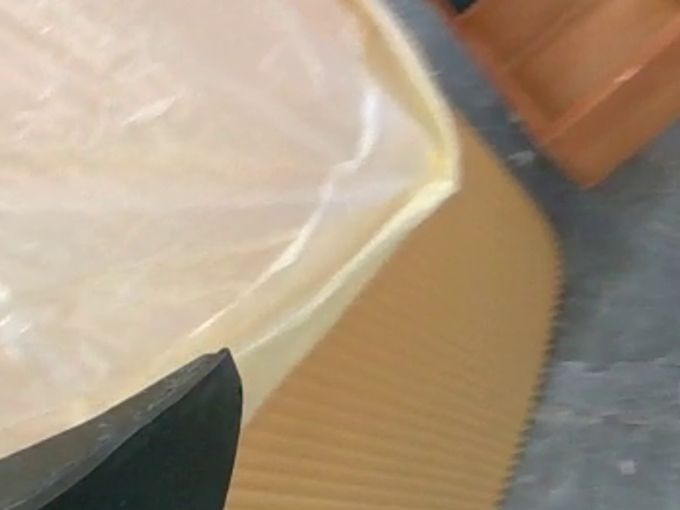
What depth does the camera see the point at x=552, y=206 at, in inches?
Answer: about 15.4 in
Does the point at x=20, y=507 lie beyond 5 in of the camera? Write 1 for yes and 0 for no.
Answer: 0
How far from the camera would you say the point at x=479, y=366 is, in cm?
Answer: about 32.6 cm
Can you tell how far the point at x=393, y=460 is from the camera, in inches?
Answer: about 11.4 in
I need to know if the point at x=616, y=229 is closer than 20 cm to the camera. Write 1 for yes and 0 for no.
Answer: 0
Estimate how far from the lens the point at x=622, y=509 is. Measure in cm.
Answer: about 32.3 cm
